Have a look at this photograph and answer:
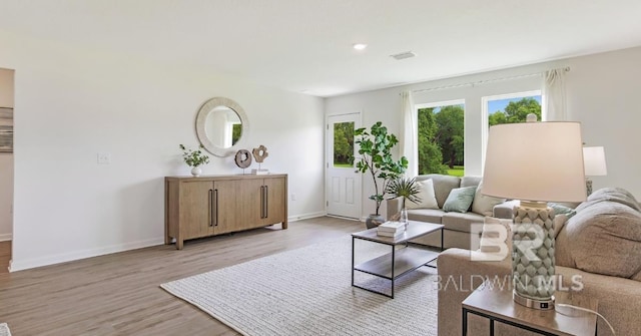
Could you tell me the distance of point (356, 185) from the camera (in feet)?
20.8

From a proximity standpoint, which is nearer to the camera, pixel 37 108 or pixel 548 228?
pixel 548 228

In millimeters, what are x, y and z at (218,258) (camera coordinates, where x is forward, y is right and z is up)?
(3881, -1148, -1018)

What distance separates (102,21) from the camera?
3.09m

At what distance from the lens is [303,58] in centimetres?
420

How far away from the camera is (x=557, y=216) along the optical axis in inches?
68.7

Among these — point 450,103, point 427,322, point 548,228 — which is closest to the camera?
point 548,228

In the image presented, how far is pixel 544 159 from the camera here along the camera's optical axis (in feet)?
4.11

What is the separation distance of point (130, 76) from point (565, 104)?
17.3 ft

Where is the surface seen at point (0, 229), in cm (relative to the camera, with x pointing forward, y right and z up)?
(471, -438, -84)

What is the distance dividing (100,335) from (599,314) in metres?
2.66

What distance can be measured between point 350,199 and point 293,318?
4118 mm

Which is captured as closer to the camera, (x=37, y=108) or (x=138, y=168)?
(x=37, y=108)

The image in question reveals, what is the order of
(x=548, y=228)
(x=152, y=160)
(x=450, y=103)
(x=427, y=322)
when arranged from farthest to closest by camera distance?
(x=450, y=103) > (x=152, y=160) > (x=427, y=322) > (x=548, y=228)

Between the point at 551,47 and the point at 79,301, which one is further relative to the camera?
the point at 551,47

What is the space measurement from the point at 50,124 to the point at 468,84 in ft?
17.1

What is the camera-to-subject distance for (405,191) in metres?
3.71

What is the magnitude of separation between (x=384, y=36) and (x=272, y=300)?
105 inches

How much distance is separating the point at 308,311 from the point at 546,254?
1702 millimetres

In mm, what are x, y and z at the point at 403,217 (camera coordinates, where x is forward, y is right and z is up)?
(3426, 824, -489)

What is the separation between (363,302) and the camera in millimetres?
2693

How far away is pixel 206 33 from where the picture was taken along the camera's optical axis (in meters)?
3.36

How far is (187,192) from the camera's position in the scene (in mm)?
4293
